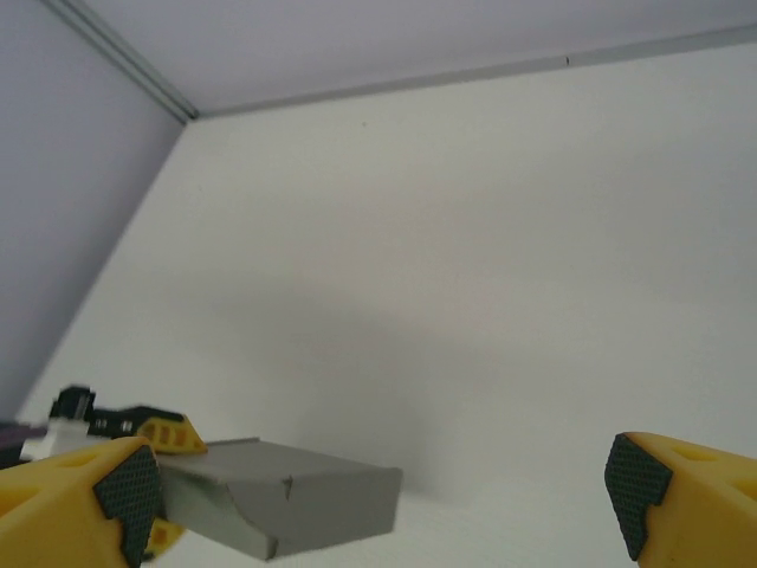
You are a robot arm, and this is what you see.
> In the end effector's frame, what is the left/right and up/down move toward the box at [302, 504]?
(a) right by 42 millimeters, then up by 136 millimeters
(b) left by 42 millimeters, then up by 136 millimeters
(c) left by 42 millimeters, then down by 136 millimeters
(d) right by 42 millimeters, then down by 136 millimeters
c
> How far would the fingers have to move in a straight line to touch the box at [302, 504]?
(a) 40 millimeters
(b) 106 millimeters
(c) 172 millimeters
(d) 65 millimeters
c
